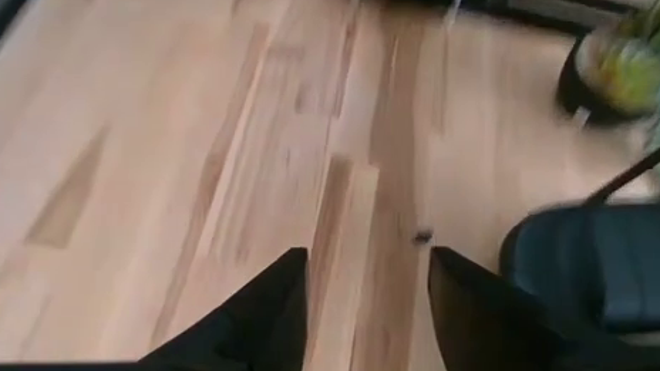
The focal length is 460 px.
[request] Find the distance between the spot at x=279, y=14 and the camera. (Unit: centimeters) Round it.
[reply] In this image, the depth of the spot at x=279, y=14 is roughly 48 centimeters.
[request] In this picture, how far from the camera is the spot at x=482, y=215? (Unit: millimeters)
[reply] Seen from the camera, the spot at x=482, y=215 lies at a depth of 408 millimeters.
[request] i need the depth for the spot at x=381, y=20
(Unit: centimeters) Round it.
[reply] Relative to the camera, the spot at x=381, y=20 sits at a depth of 50 centimeters.
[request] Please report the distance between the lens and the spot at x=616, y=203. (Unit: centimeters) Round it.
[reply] The spot at x=616, y=203 lies at roughly 32 centimeters from the camera.
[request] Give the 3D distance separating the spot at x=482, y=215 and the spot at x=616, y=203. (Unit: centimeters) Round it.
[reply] The Euclidean distance from the spot at x=482, y=215 to the spot at x=616, y=203 measures 11 centimeters.
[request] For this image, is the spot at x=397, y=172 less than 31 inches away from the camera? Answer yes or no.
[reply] yes
